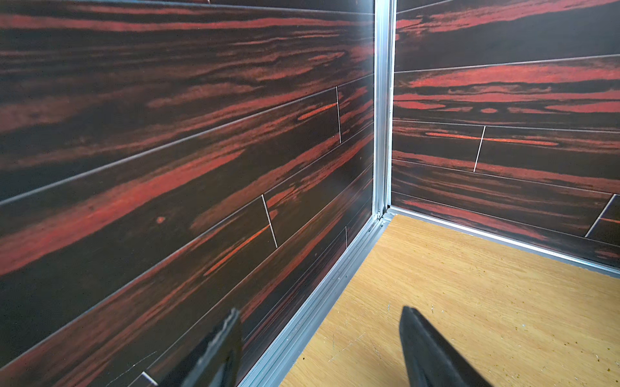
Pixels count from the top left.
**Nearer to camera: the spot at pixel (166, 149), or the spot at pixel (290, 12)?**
the spot at pixel (166, 149)

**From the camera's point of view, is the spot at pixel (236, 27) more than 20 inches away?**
no

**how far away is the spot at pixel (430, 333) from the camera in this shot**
3.0 inches

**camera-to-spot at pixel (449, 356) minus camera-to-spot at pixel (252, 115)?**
-9.0 inches

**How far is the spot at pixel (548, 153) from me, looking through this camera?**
16.9 inches

